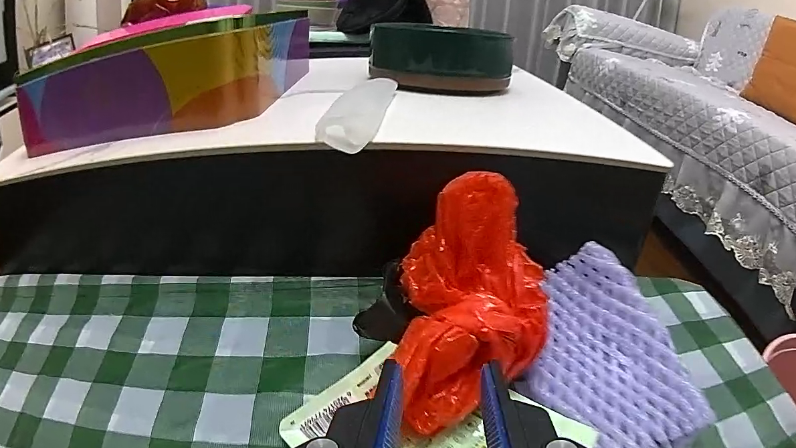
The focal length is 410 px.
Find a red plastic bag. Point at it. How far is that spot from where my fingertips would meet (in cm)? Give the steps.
Where the fingertips would meet: pixel (442, 376), depth ≈ 13.1 cm
Red plastic bag: pixel (467, 271), depth ≈ 18.7 cm
Ahead = object depth - fingertip depth = 18.7 - 13.1 = 5.6 cm
Right of the fingertips ≈ 1.1 cm
Down from the fingertips ≈ -3.4 cm
Distance = √(ahead² + right² + down²) = √(5.6² + 1.1² + (-3.4)²) = 6.6 cm
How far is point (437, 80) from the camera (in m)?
0.334
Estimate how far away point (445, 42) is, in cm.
32.0
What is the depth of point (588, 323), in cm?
23.2
